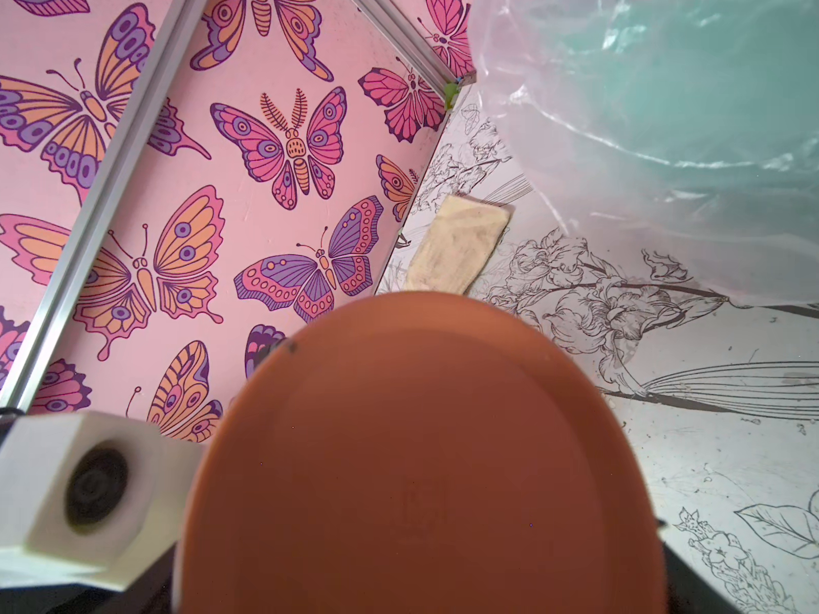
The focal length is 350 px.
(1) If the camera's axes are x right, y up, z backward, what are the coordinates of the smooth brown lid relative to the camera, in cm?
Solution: (0.1, -3.0, -6.4)
